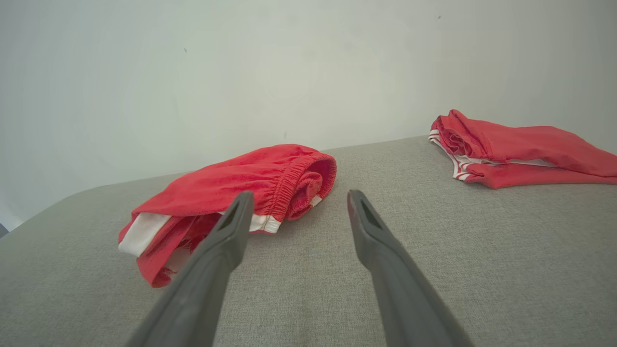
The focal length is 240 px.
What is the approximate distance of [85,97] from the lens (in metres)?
0.62

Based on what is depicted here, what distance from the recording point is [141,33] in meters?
0.54

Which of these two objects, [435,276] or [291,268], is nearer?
[435,276]

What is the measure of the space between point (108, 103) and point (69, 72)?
0.401ft

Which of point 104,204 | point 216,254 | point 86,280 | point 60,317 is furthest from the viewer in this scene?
point 104,204

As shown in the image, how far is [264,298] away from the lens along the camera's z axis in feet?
0.67

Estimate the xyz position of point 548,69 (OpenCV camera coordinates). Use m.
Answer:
(0.539, -0.272, 0.507)

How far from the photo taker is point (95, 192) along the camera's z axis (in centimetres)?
52.9

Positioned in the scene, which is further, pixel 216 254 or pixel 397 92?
pixel 397 92

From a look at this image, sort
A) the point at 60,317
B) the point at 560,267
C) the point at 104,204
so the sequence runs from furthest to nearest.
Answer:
the point at 104,204
the point at 60,317
the point at 560,267

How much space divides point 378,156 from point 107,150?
2.589ft

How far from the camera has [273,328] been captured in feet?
0.60

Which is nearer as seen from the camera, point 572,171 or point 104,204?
point 572,171

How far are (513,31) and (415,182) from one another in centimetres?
47.6

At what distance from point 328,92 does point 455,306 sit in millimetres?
515

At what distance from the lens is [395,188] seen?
298 mm

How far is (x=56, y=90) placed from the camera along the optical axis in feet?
2.05

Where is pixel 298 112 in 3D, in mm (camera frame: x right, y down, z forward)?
(-27, -196, 597)

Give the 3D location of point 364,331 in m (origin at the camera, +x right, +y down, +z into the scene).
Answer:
(0.040, 0.104, 0.170)

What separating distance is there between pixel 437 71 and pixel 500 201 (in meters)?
0.41

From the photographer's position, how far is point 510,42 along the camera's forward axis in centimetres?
49.1

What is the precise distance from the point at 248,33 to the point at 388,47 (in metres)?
0.31

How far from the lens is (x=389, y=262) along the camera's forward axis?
0.244 feet
